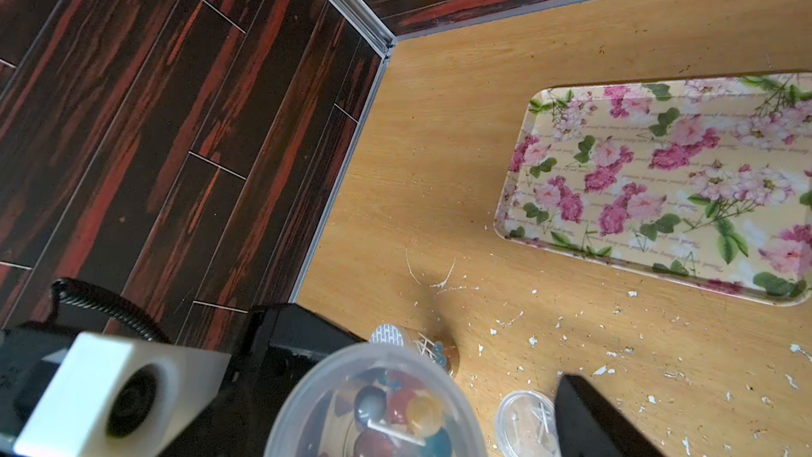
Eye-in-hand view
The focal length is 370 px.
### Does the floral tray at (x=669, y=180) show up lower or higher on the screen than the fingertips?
In the photo, the floral tray at (x=669, y=180) appears higher than the fingertips.

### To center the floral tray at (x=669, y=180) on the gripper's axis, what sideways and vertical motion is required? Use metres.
The gripper should go 0.291m right and 0.081m down.

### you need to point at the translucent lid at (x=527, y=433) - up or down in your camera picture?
Direction: down.

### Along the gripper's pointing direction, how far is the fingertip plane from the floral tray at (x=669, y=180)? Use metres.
Estimated 0.299m.

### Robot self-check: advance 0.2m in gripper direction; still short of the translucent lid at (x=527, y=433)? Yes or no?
No

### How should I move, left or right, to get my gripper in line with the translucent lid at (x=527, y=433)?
I'm going with right.

